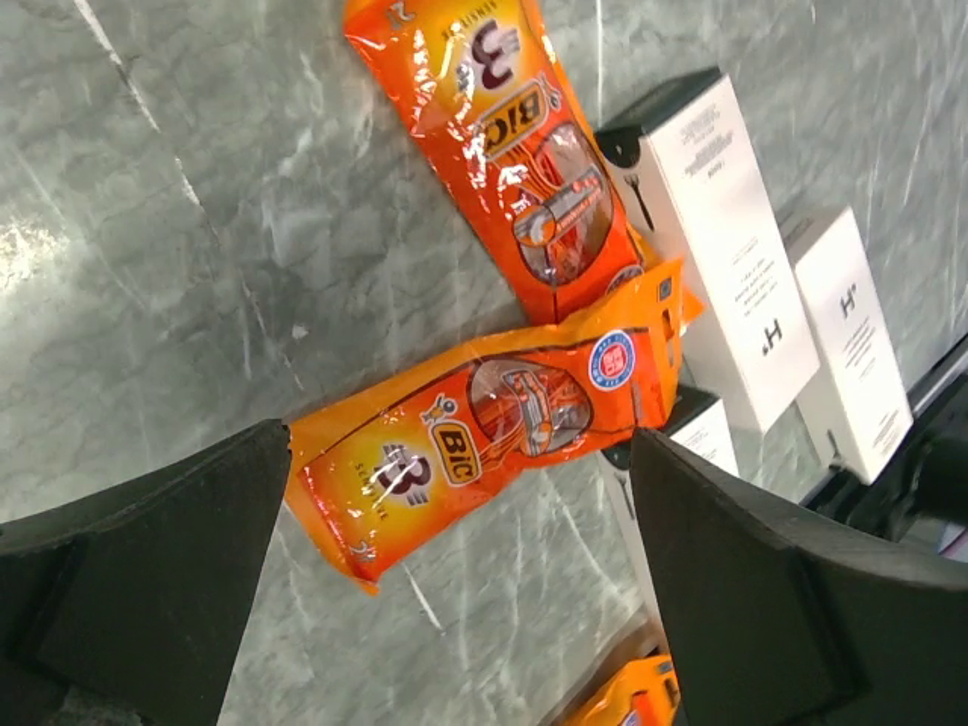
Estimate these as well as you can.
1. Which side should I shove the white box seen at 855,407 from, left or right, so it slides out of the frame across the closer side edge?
left
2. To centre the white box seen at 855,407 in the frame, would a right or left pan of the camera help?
right
